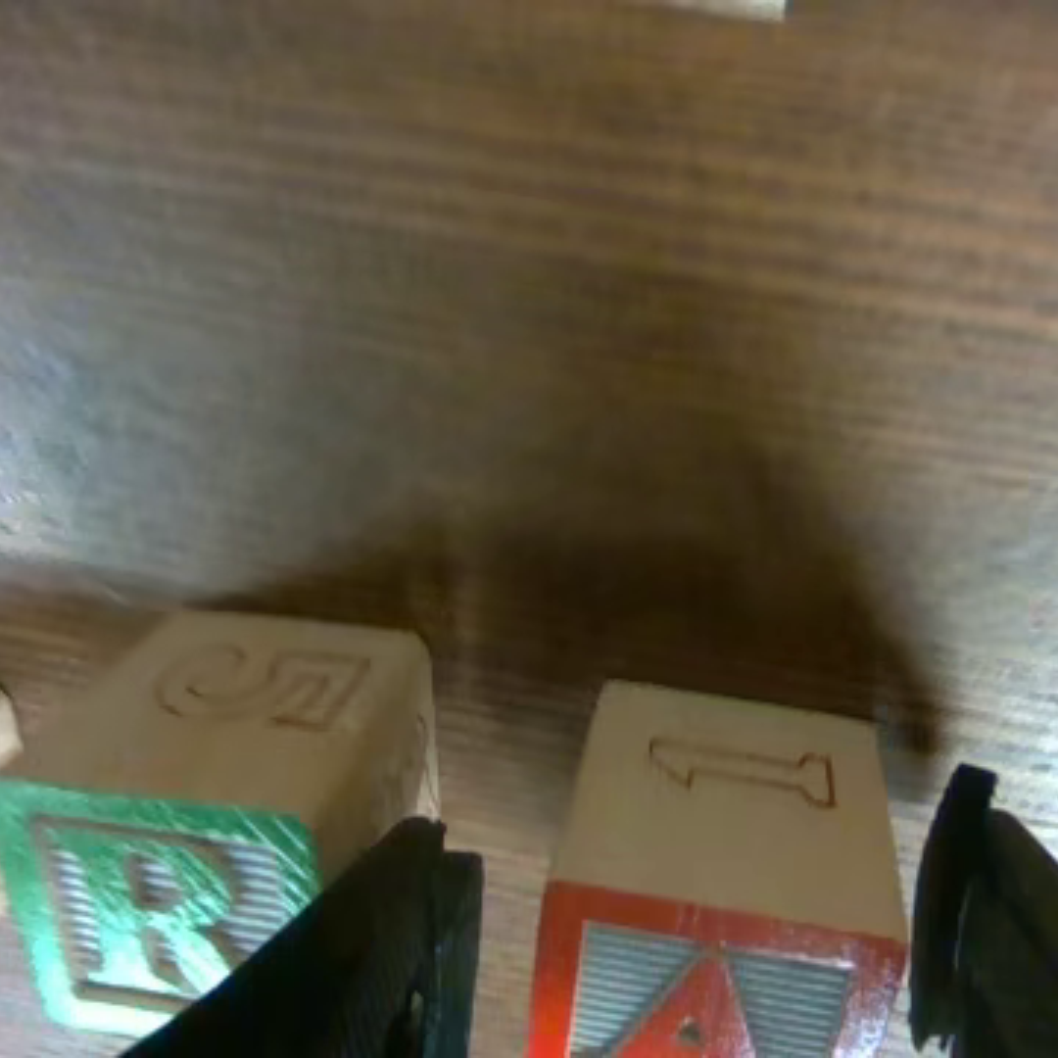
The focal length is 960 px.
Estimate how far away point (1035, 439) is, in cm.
9.0
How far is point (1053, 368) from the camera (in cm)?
8.7
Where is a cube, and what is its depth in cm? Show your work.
Position in the image: (721, 944)
Endpoints: (554, 868), (897, 886)
Size in the image = sqrt((897 - 554)**2 + (886 - 868)**2) = 343 px
Real size ~ 2.9 cm
Depth = focal length * real size / size in the image = 960 * 2.9 / 343 = 8.1 cm
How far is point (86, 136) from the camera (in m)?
0.089
